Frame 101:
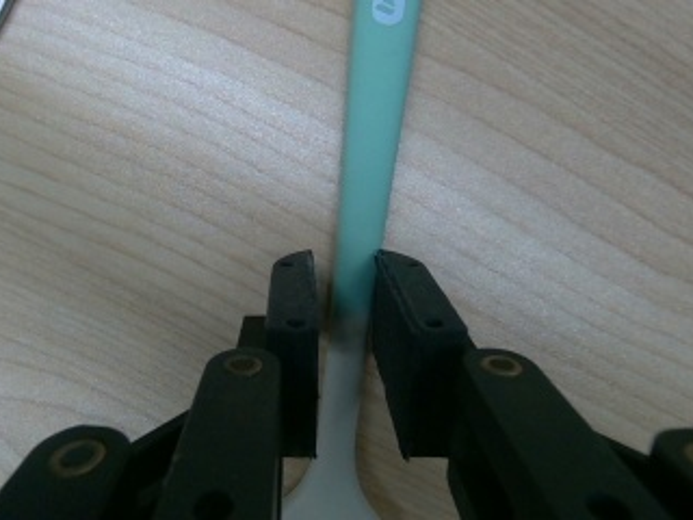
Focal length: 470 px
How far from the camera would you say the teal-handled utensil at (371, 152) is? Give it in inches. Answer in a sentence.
From the viewpoint of this photo, the teal-handled utensil at (371, 152) is 4.2 inches away.
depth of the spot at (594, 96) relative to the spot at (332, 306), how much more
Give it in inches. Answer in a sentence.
Compared with the spot at (332, 306), the spot at (594, 96) is farther from the lens by 0.8 inches.
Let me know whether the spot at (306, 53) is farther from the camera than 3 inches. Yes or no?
yes
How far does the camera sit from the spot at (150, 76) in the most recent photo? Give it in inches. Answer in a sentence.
The spot at (150, 76) in the most recent photo sits 4.2 inches from the camera.
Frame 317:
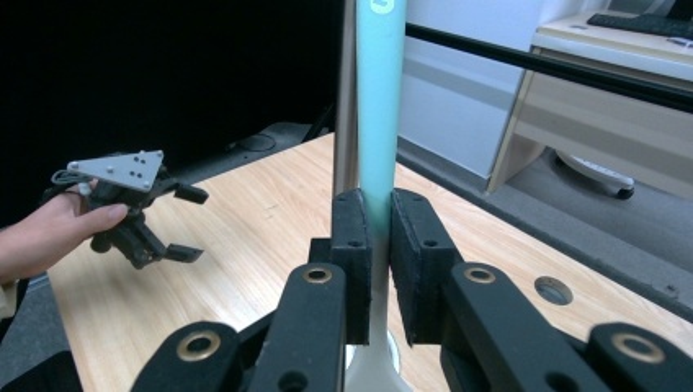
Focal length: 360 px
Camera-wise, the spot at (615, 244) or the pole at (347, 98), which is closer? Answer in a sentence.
Depth-wise, of the spot at (615, 244) and the pole at (347, 98), the nearer is the pole at (347, 98).
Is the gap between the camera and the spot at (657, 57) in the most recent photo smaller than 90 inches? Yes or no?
yes
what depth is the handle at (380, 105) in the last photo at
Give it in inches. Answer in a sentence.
The camera is separated from the handle at (380, 105) in the last photo by 3.4 inches.
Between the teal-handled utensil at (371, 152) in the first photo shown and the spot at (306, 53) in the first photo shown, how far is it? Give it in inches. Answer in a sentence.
The vector from the spot at (306, 53) in the first photo shown to the teal-handled utensil at (371, 152) in the first photo shown has a length of 1.1 inches.
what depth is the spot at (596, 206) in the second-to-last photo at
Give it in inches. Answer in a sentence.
The spot at (596, 206) in the second-to-last photo sits 4.6 inches from the camera.
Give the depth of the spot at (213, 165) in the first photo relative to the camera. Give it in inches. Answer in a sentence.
The range from the camera to the spot at (213, 165) in the first photo is 4.3 inches.
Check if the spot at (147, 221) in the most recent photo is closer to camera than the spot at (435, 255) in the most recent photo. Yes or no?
no
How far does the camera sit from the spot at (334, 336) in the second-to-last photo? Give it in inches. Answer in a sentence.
Relative to the camera, the spot at (334, 336) in the second-to-last photo sits at a depth of 3.8 inches.
